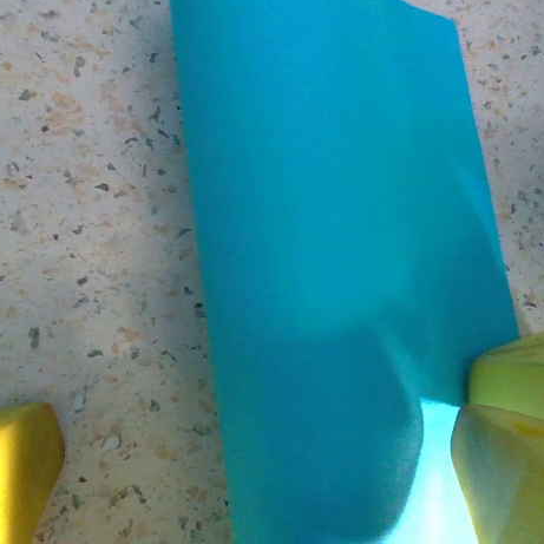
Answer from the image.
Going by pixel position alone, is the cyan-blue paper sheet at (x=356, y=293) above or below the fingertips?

above

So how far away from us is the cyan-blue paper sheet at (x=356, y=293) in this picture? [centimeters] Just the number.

9.0

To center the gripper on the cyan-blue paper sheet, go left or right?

right

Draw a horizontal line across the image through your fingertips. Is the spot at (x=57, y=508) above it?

no

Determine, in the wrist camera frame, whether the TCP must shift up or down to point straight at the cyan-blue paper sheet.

up

